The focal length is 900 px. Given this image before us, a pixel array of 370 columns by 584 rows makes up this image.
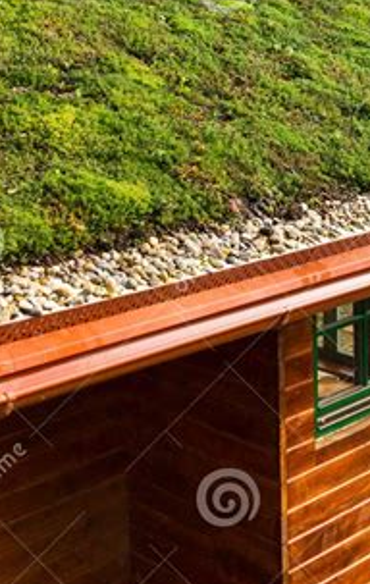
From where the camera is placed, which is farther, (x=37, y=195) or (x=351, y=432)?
(x=351, y=432)

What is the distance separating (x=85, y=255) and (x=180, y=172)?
3.43 ft

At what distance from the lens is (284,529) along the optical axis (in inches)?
213

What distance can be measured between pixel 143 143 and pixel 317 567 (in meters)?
2.70

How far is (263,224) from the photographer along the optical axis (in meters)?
4.90

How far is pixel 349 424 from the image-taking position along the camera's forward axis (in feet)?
19.2

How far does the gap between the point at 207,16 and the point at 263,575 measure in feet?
13.4

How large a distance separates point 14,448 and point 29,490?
31 cm

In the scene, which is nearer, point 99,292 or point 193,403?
point 99,292

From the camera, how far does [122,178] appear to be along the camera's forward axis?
457 cm

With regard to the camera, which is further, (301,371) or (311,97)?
(311,97)

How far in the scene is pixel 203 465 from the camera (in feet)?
18.6

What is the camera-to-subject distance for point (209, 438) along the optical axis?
18.4 feet

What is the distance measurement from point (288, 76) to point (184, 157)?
1.97 m

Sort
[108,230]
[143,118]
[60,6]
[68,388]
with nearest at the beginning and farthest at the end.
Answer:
1. [68,388]
2. [108,230]
3. [143,118]
4. [60,6]

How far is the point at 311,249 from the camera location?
4.85 meters

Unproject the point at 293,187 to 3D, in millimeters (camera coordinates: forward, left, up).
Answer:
(5253, -631, 608)

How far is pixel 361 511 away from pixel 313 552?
52 cm

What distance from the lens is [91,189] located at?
4.34 m

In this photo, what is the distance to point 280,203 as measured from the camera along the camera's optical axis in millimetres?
5111

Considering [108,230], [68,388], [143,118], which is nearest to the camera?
[68,388]

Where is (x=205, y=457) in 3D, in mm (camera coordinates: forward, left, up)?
(5661, -109, -969)

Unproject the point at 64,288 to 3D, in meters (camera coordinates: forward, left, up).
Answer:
(3.80, 0.51, 0.02)
